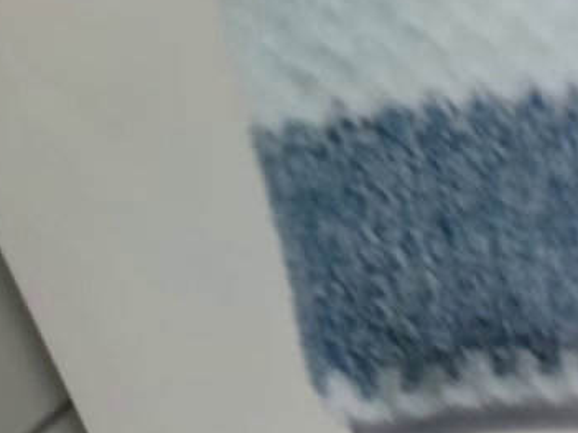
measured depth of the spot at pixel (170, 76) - 23.5 cm
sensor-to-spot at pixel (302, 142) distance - 18.1 cm
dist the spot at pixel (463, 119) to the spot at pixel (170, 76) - 8.9 cm
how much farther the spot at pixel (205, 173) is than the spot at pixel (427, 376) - 6.5 cm
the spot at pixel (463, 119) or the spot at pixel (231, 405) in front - The spot at pixel (463, 119)
